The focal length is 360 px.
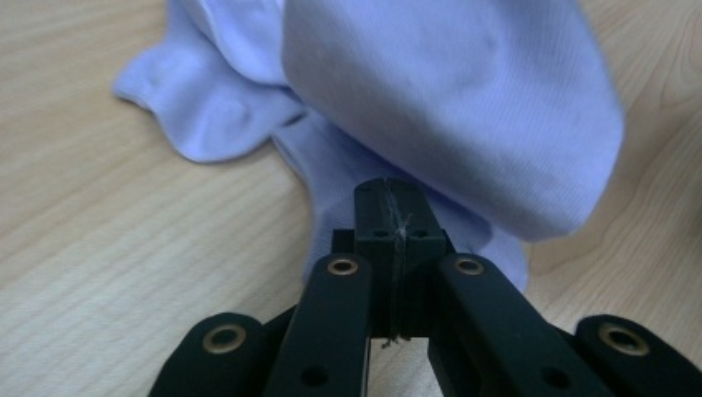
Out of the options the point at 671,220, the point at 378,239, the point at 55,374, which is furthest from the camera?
the point at 671,220

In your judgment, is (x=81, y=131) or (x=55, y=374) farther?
(x=81, y=131)

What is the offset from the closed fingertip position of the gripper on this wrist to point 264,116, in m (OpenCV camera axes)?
(-0.044, -0.038, 0.026)

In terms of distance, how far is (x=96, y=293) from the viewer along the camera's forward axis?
10.5 cm

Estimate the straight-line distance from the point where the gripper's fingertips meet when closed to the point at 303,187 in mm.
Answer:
33

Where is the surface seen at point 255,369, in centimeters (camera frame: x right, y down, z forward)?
(-1.4, 2.5, 5.2)

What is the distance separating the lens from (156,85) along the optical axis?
0.426 ft

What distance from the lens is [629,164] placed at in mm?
159

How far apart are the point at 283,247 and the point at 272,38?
83 millimetres

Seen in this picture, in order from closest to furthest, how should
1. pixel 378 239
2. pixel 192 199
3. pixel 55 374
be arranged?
1. pixel 378 239
2. pixel 55 374
3. pixel 192 199

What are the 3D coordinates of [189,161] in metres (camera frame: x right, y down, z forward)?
(-0.059, -0.013, 0.131)

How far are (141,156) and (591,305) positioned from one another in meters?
0.169

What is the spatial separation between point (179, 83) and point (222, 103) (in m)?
0.016

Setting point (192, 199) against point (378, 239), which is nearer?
point (378, 239)

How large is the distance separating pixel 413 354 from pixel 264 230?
0.061 meters

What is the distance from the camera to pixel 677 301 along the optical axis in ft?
0.424

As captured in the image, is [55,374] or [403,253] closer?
[403,253]

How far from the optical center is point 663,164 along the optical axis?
0.530 ft

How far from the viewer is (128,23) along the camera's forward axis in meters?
0.162

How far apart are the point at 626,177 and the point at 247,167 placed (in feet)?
0.525

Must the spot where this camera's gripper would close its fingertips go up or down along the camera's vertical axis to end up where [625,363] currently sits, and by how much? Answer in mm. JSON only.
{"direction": "down", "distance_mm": 17}

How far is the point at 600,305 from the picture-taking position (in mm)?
125

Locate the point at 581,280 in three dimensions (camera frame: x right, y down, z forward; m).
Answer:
(0.084, 0.030, 0.129)

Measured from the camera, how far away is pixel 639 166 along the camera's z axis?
0.159 m

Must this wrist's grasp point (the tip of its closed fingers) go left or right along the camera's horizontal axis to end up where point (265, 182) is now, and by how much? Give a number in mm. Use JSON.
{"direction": "left", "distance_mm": 41}

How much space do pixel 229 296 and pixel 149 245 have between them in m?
0.031

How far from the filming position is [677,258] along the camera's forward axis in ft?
0.452
